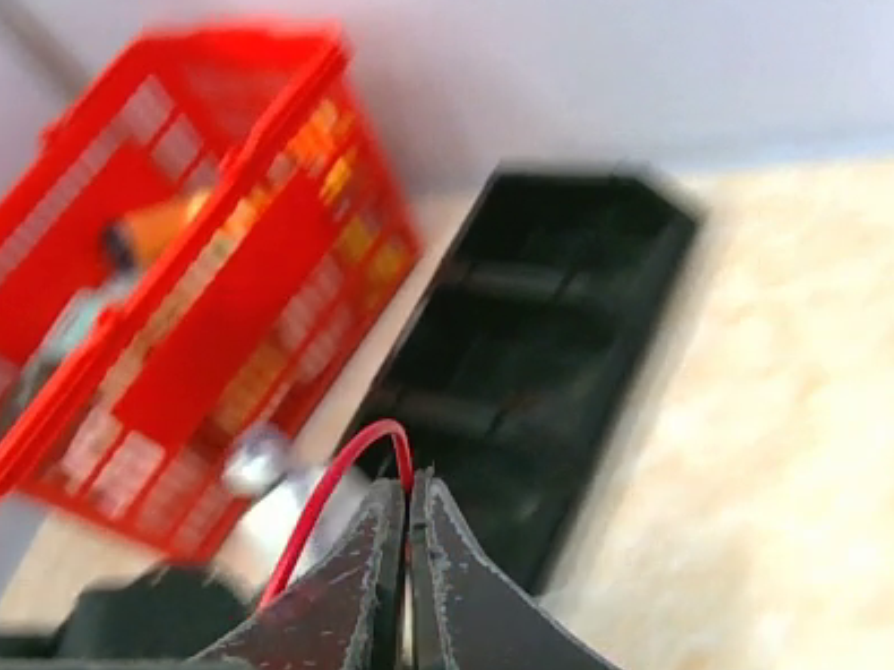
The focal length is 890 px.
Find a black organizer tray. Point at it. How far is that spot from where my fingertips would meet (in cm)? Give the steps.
Where the fingertips would meet: pixel (409, 494), depth ≈ 14.9 cm
Black organizer tray: pixel (505, 376), depth ≈ 73.3 cm
Forward = object depth − fingertip depth = 73.3 − 14.9 = 58.4 cm
Right of the fingertips ≈ 6.5 cm
Down from the fingertips ≈ -1.8 cm
Straight-line distance = √(forward² + right² + down²) = √(58.4² + 6.5² + (-1.8)²) = 58.8 cm
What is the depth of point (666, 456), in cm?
63.3
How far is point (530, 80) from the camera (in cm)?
78.2
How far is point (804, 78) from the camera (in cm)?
68.5
